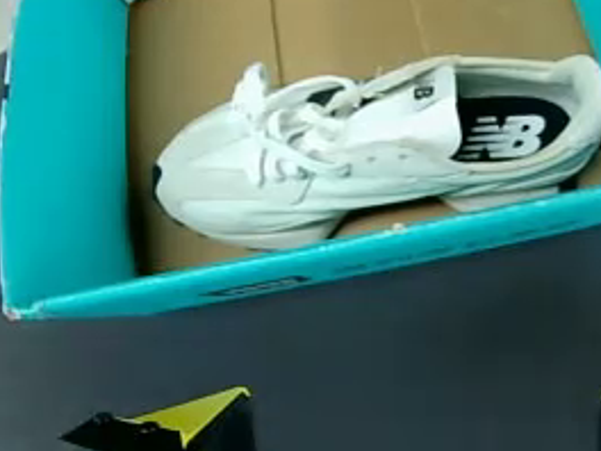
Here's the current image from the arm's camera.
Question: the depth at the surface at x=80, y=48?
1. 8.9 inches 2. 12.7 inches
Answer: 2. 12.7 inches

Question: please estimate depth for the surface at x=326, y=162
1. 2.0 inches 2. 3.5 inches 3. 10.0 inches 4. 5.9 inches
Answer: 3. 10.0 inches

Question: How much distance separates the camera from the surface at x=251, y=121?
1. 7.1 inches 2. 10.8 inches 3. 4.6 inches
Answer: 2. 10.8 inches

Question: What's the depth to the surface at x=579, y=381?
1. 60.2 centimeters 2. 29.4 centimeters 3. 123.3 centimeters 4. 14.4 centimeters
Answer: 2. 29.4 centimeters

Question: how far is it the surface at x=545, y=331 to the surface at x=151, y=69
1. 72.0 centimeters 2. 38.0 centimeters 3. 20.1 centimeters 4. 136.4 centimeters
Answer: 2. 38.0 centimeters

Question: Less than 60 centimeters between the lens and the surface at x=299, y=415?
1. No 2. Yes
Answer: 2. Yes

